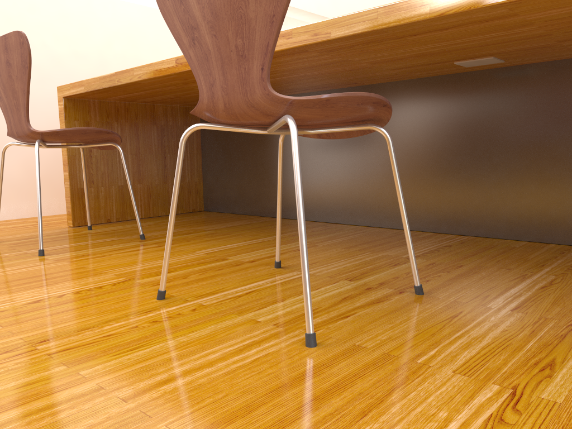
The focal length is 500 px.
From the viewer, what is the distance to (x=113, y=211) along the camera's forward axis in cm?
230

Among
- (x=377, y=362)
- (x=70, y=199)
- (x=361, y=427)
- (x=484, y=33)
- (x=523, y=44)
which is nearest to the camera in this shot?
(x=361, y=427)

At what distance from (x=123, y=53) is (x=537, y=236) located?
2.43 metres

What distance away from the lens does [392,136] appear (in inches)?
74.0

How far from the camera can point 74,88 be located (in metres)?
2.02

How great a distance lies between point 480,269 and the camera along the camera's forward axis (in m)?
1.24

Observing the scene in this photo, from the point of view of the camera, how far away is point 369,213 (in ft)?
6.52

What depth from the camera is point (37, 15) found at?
2.55 metres

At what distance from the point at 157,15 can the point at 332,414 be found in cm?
301

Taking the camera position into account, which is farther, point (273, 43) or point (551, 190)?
point (551, 190)

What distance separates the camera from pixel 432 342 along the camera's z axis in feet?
2.54

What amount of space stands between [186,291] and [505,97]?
1.18m

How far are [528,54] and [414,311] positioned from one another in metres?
0.89

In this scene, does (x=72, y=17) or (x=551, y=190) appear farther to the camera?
(x=72, y=17)

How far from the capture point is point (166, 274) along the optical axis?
1.04 meters

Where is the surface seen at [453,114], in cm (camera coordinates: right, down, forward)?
(58, -34, 171)

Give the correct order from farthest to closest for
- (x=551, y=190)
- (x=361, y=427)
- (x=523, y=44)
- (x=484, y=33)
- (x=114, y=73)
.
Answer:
1. (x=114, y=73)
2. (x=551, y=190)
3. (x=523, y=44)
4. (x=484, y=33)
5. (x=361, y=427)

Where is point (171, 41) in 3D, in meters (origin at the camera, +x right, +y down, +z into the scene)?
(-0.73, -1.10, 3.15)

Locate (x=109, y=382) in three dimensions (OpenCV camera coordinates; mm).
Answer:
(-236, 224, 662)

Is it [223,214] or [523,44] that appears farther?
[223,214]

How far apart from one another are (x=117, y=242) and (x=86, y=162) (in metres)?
0.61

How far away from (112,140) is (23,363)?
1.20 meters

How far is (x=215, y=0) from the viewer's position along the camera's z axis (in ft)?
2.76
